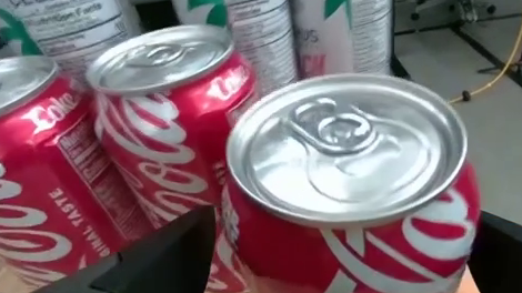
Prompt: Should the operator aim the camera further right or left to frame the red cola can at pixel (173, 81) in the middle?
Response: left

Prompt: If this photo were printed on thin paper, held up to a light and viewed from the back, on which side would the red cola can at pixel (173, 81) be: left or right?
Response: right

